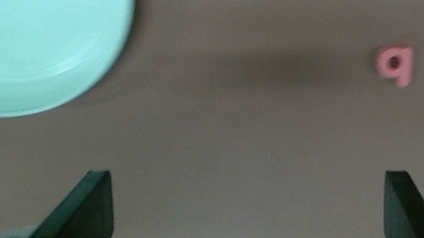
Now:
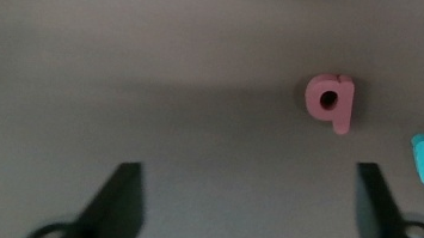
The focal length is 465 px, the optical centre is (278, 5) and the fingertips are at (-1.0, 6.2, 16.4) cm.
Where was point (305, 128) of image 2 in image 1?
[377, 85]
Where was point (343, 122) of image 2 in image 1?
[405, 78]
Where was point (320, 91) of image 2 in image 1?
[387, 57]
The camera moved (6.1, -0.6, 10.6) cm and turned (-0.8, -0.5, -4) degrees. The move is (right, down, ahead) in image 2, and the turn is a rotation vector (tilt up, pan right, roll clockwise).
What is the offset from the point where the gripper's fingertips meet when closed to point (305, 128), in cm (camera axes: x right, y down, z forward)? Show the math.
In image 1: (377, 85)
Lens distortion: small
With the camera's turn undone = (377, 85) rotated by (0.8, 0.5, 4) degrees = (375, 85)
Parallax in x = 375 - 305 = 70 px
Pixels from centre = 375 - 278 = 97 px
Depth = (focal length * move right - pixels from centre * move ahead) / parallax = (465 * 6.1 - 97 * 10.6) / 70 = (2836.5 - 1028.2) / 70 = 1808.3 / 70 = 25.8 cm
Right of the camera = (x - centre x) * depth / focal length = (305 - 278) * 25.8 / 465 = 1.5 cm
Down from the camera = (y - centre y) * depth / focal length = (128 - 5) * 25.8 / 465 = 6.8 cm
From the fingertips = (right, down, depth) - fingertips = (1.5, 6.8, 25.8) - (-1.0, 6.2, 16.4) = (2.5, 0.6, 9.4) cm
Between the fingers? no
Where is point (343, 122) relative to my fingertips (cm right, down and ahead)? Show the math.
In image 1: (405, 78)
Lens distortion: small
With the camera's turn undone = (405, 78) rotated by (0.8, 0.5, 4) degrees = (404, 80)
Parallax in x = 404 - 343 = 61 px
Pixels from centre = 404 - 278 = 126 px
Depth = (focal length * move right - pixels from centre * move ahead) / parallax = (465 * 6.1 - 126 * 10.6) / 61 = (2836.5 - 1335.6) / 61 = 1500.9 / 61 = 24.6 cm
Right of the camera = (x - centre x) * depth / focal length = (343 - 278) * 24.6 / 465 = 3.4 cm
Down from the camera = (y - centre y) * depth / focal length = (122 - 5) * 24.6 / 465 = 6.2 cm
From the fingertips = (right, down, depth) - fingertips = (3.4, 6.2, 24.6) - (-1.0, 6.2, 16.4) = (4.4, 0.0, 8.2) cm
Between the fingers? no
